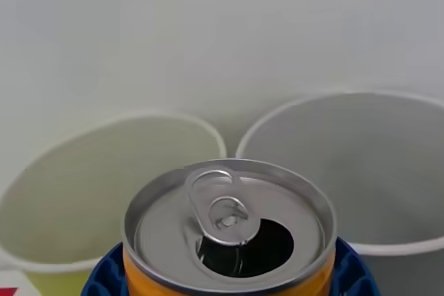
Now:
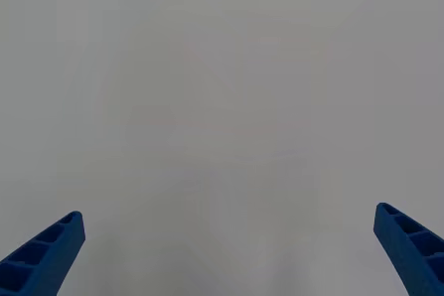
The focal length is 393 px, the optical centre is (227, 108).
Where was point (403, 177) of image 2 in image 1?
out of view
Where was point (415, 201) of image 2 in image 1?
out of view
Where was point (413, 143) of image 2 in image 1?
out of view
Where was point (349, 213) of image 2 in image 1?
out of view
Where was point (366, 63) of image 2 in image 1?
out of view
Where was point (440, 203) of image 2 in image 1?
out of view
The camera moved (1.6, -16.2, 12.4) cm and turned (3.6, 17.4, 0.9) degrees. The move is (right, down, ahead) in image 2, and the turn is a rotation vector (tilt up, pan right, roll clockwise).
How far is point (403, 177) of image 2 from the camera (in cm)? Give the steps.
In image 1: out of view, so can't triangulate
Depth ~ 29.3 cm
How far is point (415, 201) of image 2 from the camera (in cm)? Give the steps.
In image 1: out of view, so can't triangulate
Depth ~ 30.0 cm
